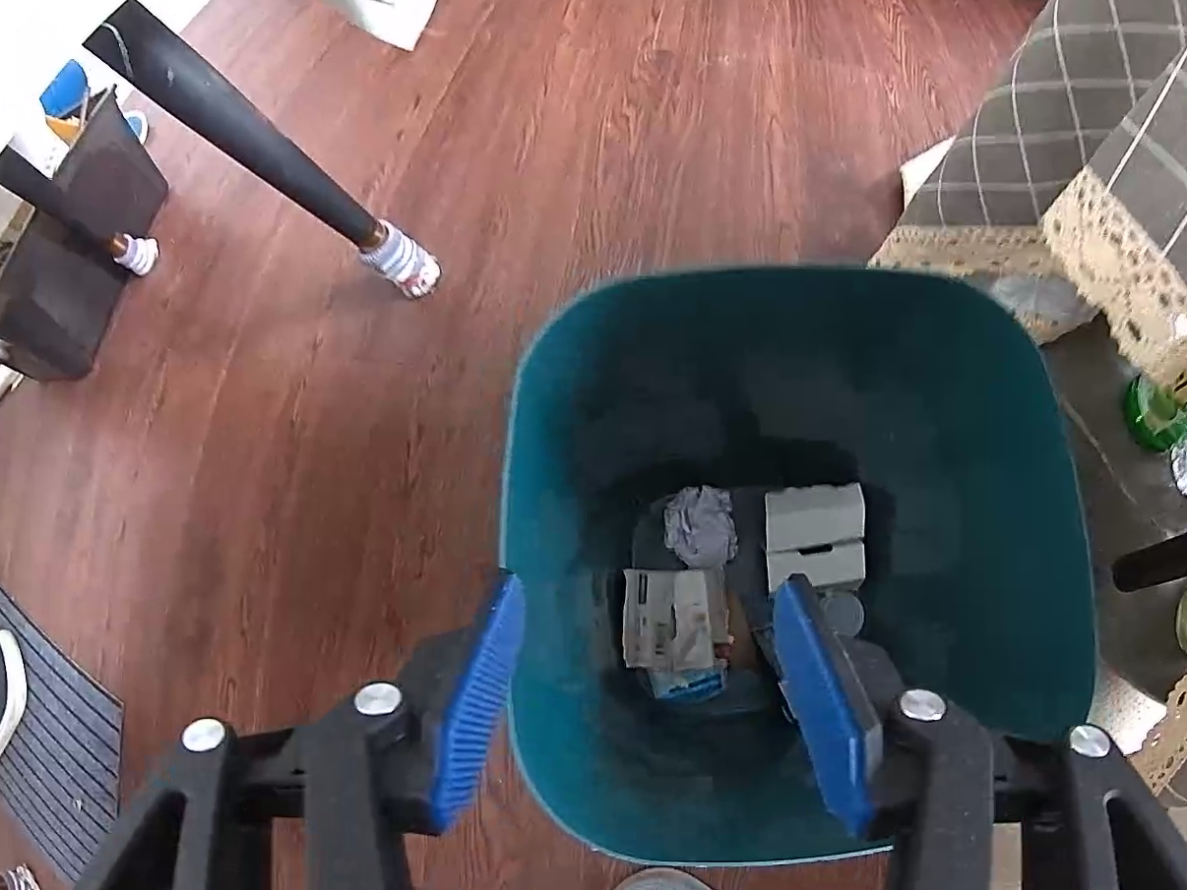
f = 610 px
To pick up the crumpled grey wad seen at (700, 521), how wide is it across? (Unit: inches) 2.2 in
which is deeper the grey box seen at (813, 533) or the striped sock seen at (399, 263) the striped sock
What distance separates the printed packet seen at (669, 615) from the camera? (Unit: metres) 0.434 m
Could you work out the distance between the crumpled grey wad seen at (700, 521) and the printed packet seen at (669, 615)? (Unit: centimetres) 7.4 cm
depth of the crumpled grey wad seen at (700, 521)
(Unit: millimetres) 450 mm
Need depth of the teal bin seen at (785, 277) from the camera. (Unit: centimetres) 23.8 cm
